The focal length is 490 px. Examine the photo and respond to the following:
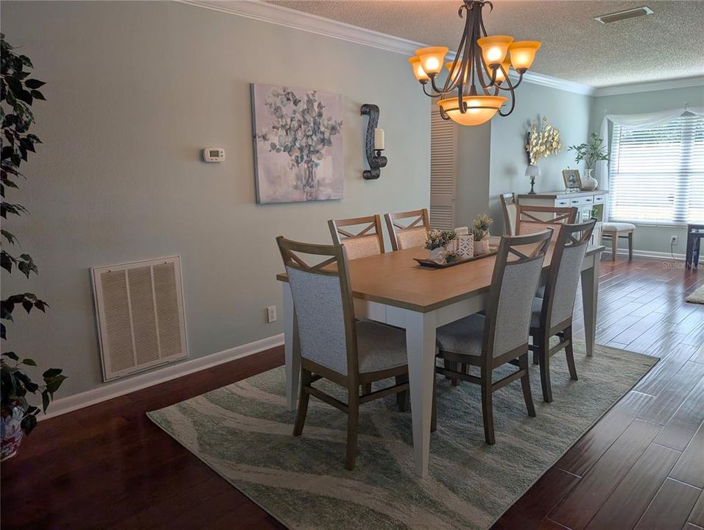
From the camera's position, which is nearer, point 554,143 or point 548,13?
point 548,13

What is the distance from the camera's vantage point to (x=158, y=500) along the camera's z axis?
1997mm

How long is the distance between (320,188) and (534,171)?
3235 millimetres

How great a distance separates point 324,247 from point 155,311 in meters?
1.56

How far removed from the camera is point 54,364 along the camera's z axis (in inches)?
104

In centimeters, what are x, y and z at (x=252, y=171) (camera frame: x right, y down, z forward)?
(-70, -65, 340)

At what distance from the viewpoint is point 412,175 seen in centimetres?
470

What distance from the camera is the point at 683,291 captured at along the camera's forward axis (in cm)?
512

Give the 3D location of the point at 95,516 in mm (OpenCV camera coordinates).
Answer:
(-1006, 985, 1904)

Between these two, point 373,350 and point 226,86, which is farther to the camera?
point 226,86

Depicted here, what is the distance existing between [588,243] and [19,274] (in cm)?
311

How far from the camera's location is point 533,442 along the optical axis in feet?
7.69

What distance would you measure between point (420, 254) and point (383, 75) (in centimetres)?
197

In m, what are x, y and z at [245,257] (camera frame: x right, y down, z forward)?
(-0.76, -0.05, 3.45)

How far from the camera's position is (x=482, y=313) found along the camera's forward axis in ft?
9.30

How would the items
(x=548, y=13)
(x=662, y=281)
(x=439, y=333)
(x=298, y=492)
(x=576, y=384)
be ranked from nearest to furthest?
(x=298, y=492), (x=439, y=333), (x=576, y=384), (x=548, y=13), (x=662, y=281)

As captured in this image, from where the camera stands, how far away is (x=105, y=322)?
9.14 ft

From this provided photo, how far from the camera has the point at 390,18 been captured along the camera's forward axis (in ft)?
12.0

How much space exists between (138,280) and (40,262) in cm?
51

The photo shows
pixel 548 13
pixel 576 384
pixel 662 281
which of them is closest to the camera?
pixel 576 384

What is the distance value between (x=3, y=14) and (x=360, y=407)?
8.75ft

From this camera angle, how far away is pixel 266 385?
302 centimetres

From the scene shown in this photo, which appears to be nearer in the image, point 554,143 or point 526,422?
point 526,422
